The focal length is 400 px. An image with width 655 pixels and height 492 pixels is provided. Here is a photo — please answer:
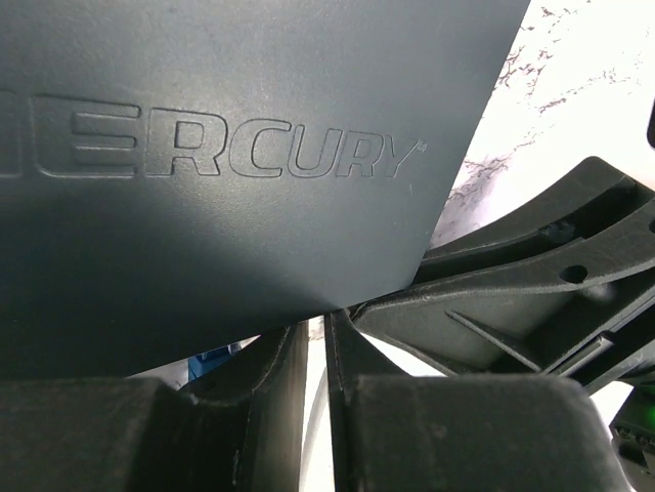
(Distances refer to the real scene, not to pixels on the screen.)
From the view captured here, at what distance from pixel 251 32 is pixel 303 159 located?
1.04 inches

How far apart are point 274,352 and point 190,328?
0.76 inches

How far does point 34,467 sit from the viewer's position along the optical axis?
2.9cm

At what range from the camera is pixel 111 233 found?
0.207 feet

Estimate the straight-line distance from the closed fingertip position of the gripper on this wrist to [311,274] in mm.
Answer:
48

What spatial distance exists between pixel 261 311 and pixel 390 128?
5.4 centimetres

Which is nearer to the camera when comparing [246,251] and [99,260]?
[99,260]

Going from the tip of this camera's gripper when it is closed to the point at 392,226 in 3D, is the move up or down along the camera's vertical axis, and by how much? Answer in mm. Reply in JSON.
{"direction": "up", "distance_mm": 26}

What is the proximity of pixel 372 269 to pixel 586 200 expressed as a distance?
10.2 centimetres

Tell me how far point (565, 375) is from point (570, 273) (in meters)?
0.049

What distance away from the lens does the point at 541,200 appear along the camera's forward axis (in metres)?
0.173

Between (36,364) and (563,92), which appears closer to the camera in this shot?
(36,364)

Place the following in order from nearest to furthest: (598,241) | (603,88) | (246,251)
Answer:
(246,251), (598,241), (603,88)

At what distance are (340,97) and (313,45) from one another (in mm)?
13

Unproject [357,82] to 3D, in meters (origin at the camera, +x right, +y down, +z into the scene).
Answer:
(0.006, -0.034, 0.082)

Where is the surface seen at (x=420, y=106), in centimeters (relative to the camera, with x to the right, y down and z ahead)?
(2.2, -3.6, 10.0)

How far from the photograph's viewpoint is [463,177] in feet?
0.633

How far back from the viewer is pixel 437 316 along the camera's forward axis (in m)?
0.155

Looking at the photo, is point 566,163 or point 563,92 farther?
point 566,163

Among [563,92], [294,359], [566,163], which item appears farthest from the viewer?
[566,163]

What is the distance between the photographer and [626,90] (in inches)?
11.77

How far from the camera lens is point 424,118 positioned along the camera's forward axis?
0.104 metres

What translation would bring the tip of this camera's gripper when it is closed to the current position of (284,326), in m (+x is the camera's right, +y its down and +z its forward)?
(-0.006, 0.001, -0.041)

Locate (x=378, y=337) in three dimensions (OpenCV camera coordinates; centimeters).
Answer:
(1.9, 3.4, 15.8)

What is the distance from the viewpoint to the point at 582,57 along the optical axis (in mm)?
217

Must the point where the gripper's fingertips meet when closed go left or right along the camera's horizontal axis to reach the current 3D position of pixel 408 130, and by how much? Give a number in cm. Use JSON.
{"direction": "right", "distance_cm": 2.6}

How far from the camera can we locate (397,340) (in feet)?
0.525
